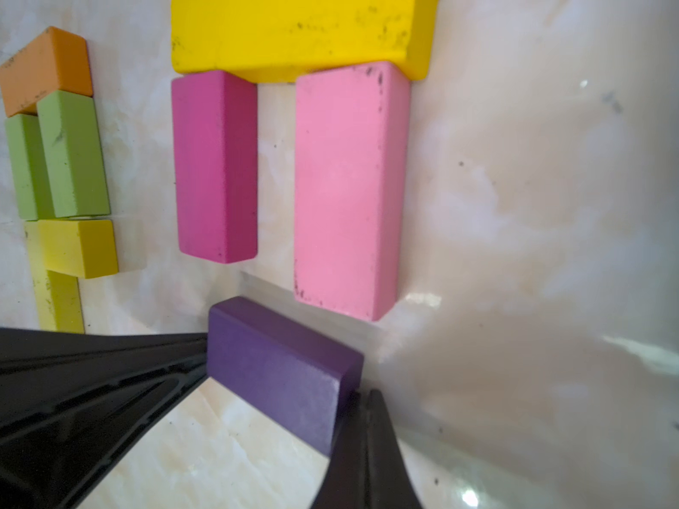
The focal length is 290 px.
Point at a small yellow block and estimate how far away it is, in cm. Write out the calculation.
Position in the image: (78, 242)
Endpoints: (77, 220), (77, 277)
Size in the image = 277 - 220 = 57 px
Real size ≈ 3.0 cm
Depth = focal length * real size / size in the image = 290 * 3.0 / 57 = 15.3 cm
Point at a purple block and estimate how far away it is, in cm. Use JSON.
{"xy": [290, 371], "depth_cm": 9.0}
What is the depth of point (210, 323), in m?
0.106
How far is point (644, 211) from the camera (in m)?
0.062
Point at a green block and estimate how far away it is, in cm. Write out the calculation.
Position in the image: (67, 115)
Endpoints: (45, 158), (100, 149)
Size in the image = sqrt((100 - 45)^2 + (158 - 149)^2) = 56 px
Real size ≈ 3.1 cm
Depth = focal length * real size / size in the image = 290 * 3.1 / 56 = 16.1 cm
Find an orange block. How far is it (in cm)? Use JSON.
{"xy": [50, 67], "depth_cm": 14.9}
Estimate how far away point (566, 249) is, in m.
0.069
